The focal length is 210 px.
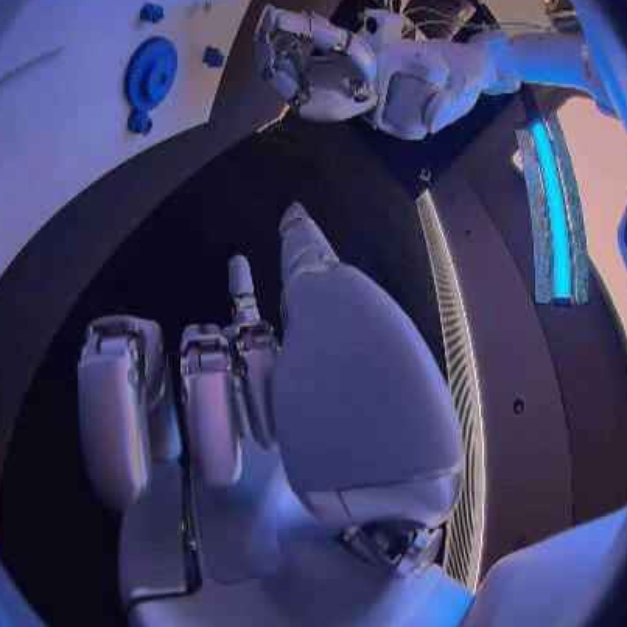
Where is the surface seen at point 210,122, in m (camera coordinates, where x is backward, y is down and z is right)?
(-0.275, -0.266, -0.173)

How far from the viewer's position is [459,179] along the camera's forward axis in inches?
73.93

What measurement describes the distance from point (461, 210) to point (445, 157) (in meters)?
0.728

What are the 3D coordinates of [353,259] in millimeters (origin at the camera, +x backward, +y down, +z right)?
(-1159, -245, 229)

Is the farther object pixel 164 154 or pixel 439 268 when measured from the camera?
pixel 439 268

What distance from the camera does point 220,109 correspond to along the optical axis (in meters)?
0.276

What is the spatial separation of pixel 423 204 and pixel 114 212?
2.788m

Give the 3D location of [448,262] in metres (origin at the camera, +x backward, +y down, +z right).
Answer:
(-1.705, -0.368, 1.261)

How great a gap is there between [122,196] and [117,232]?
47 millimetres

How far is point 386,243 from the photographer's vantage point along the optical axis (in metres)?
1.442

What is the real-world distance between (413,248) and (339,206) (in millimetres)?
843

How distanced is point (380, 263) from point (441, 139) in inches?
73.31

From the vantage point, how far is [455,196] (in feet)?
6.193

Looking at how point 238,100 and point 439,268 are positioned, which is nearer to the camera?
point 238,100

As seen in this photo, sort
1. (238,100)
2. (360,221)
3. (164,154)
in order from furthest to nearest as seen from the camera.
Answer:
(360,221) > (238,100) > (164,154)

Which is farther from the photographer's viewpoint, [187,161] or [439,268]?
[439,268]

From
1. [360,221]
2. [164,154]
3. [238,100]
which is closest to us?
[164,154]

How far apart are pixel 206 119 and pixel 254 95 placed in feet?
0.587

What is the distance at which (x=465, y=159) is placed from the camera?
1.839 m

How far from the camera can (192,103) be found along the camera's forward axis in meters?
0.197

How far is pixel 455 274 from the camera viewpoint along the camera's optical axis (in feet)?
5.359

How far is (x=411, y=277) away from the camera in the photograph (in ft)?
4.917

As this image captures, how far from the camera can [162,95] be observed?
0.126m
